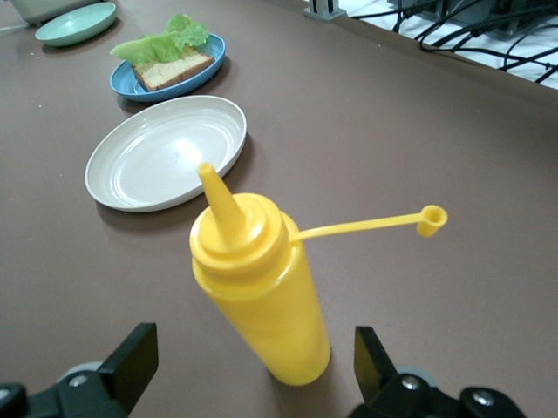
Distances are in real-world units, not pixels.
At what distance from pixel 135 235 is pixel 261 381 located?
0.661ft

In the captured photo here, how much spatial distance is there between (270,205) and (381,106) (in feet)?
1.066

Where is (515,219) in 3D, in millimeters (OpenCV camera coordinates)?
(193, 8, 275)

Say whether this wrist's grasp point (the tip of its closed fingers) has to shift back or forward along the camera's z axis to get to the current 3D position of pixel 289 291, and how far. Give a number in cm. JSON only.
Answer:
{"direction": "back", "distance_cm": 2.9}

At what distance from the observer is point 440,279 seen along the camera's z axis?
25.5 cm

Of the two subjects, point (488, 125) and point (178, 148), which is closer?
point (488, 125)

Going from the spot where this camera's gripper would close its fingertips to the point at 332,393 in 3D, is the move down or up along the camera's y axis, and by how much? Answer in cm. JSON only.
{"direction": "down", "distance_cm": 6.0}

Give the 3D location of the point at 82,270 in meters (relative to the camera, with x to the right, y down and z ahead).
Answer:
(-0.196, 0.059, 0.331)

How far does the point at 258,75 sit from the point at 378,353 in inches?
18.88

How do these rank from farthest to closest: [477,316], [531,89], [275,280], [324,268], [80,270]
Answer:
[531,89] > [80,270] > [324,268] > [477,316] > [275,280]

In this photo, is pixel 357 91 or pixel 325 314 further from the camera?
pixel 357 91

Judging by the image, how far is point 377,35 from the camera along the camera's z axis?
20.81 inches

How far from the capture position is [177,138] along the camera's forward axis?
435 millimetres

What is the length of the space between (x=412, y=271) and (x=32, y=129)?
0.613 meters

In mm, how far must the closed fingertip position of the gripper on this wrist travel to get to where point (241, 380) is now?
96

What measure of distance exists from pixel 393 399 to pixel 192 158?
355mm

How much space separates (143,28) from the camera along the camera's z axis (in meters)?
0.770

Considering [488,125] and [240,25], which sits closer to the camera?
[488,125]

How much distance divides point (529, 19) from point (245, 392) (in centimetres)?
55.0

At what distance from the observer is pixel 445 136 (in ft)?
1.160

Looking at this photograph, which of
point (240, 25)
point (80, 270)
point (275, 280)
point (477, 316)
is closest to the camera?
point (275, 280)

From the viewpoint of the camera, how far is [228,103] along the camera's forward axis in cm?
42.7

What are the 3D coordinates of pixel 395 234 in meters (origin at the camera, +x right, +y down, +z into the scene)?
(0.098, 0.021, 0.288)

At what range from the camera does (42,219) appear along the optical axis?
39.3cm

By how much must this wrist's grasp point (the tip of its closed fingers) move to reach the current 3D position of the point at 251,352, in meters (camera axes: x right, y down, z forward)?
(-0.011, 0.045, 0.084)

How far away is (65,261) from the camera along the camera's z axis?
34.3cm

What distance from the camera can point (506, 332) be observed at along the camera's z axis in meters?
0.223
